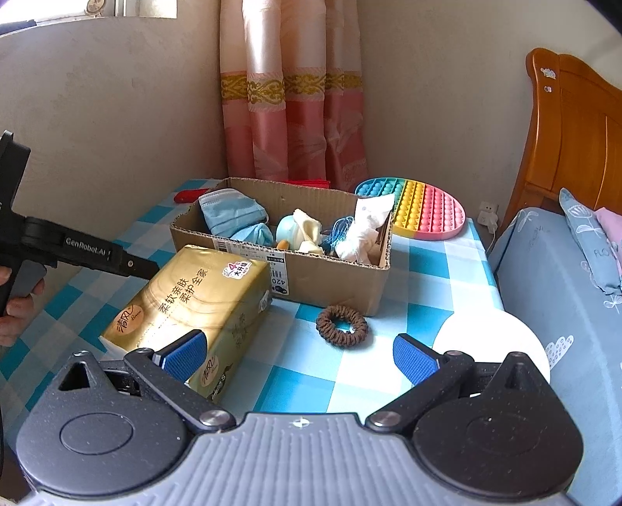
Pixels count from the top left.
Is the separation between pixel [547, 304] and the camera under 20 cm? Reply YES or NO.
NO.
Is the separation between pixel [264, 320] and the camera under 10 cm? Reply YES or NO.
NO.
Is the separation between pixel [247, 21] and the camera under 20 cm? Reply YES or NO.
NO.
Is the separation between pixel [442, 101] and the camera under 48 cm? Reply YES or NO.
NO.
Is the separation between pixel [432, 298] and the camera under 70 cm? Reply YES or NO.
YES.
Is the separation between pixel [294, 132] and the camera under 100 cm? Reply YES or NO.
YES.
